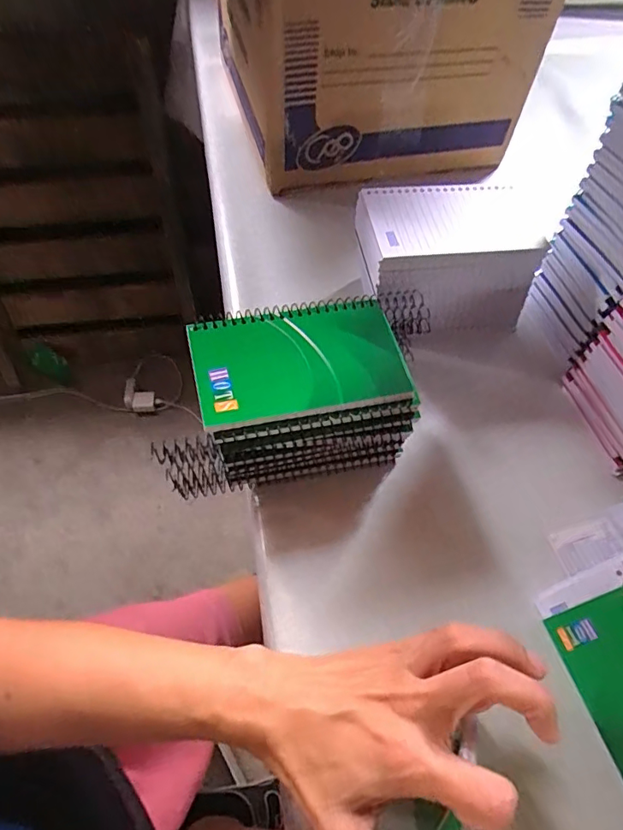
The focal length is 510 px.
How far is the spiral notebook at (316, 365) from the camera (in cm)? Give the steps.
Endpoints: (194, 376), (400, 350)
True size ≈ 13.3 cm
Apparent size = √((400 − 194)² + (376 − 350)²) = 208 px
Depth = focal length × true size ÷ apparent size = 510 × 13.3 ÷ 208 = 32.6 cm
